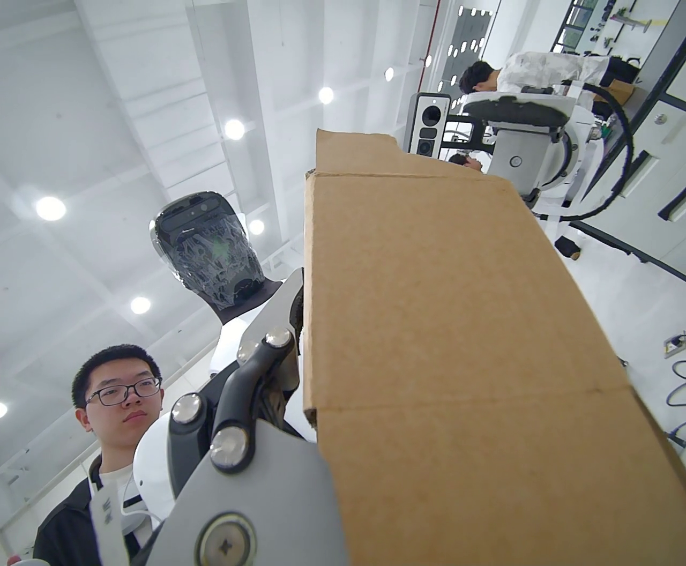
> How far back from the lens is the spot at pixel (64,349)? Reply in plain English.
The range from the camera to the spot at pixel (64,349) is 3376 millimeters.
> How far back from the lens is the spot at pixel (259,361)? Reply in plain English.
The range from the camera to the spot at pixel (259,361) is 80 millimeters.
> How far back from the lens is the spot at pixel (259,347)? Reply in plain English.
The range from the camera to the spot at pixel (259,347) is 86 millimeters.
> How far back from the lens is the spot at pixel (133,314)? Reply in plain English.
The range from the camera to the spot at pixel (133,314) is 3811 millimeters.
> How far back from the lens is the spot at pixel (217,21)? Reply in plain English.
The range from the camera to the spot at pixel (217,21) is 3214 millimeters.
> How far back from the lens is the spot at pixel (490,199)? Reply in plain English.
The range from the camera to the spot at pixel (490,199) is 96 millimeters.
